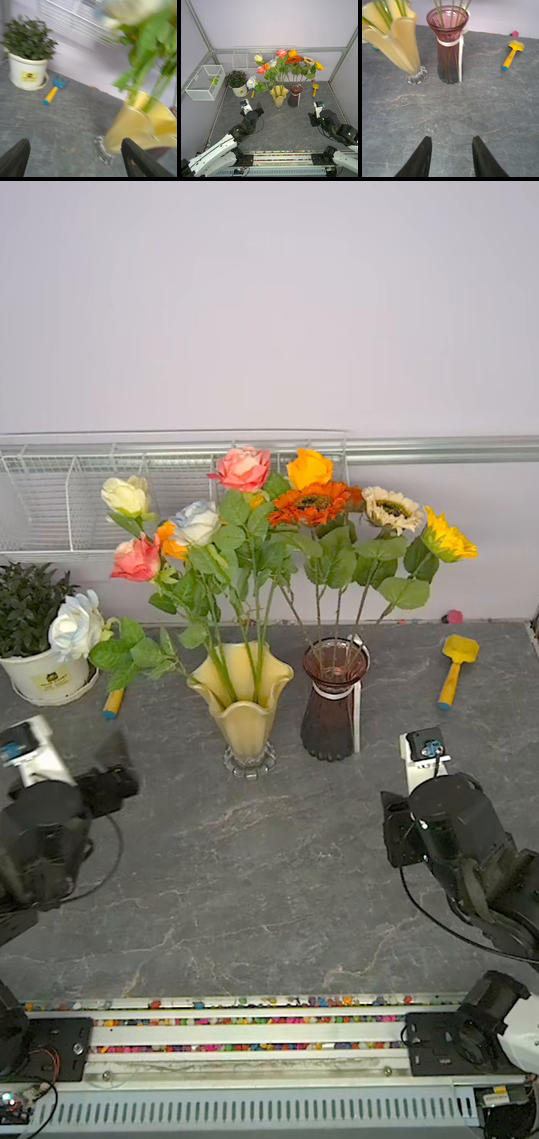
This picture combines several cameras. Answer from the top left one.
Q1. Looking at this photo, is the yellow vase at (x=138, y=130) or the point at (x=10, y=45) farther from where the picture was taken?
A1. the point at (x=10, y=45)

Q2. Relative to the camera, is the point at (x=37, y=71) farther off than the point at (x=6, y=163)? Reply YES or NO.
A2. YES

Q3. Estimate the real-world distance between the yellow vase at (x=138, y=130) and the point at (x=37, y=101). Measure in inches. Roughly is fine.
A3. 14 inches

Q4. How far is the point at (x=116, y=171) from where the picture was taken, in inches? Roughly is fine.
A4. 14 inches

Q5. camera to the point at (x=37, y=101) distance pls
Measure in inches. Roughly is fine.
A5. 15 inches

